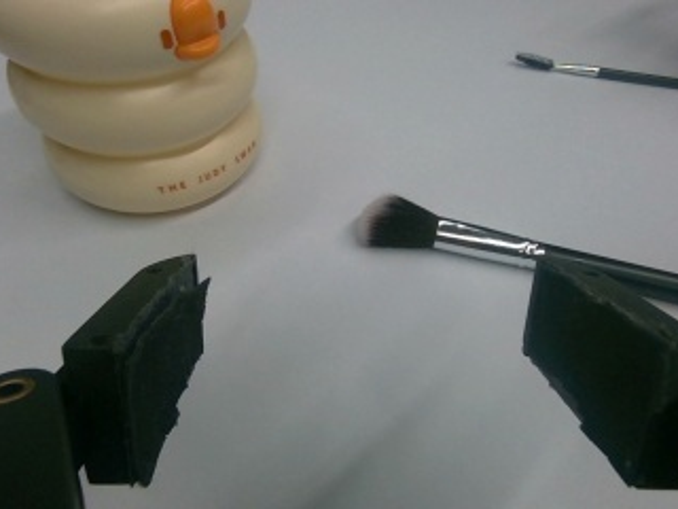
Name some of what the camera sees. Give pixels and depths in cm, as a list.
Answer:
- thin black brush (643,75): 32.2 cm
- thick makeup brush (520,255): 20.6 cm

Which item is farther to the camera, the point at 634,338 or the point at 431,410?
the point at 431,410

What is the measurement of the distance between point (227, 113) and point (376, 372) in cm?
12.1

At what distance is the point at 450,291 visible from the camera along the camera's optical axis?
0.653 feet

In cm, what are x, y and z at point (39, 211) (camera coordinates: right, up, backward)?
(-14.3, 2.1, -21.3)

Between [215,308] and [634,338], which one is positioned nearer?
[634,338]

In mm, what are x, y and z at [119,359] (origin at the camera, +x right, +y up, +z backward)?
(-31, -15, -63)

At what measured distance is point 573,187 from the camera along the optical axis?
247mm

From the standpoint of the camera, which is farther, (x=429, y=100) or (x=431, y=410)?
(x=429, y=100)

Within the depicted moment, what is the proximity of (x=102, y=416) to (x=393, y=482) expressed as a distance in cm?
11.0

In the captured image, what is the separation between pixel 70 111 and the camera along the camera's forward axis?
164 mm

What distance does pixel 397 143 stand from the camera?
26.4 centimetres

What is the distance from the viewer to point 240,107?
0.651 feet

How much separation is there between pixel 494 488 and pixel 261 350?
9.3 centimetres

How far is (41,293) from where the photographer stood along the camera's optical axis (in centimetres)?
18.4

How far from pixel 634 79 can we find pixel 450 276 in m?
0.234

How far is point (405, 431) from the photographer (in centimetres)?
15.9

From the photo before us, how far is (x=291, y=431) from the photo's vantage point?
157 mm
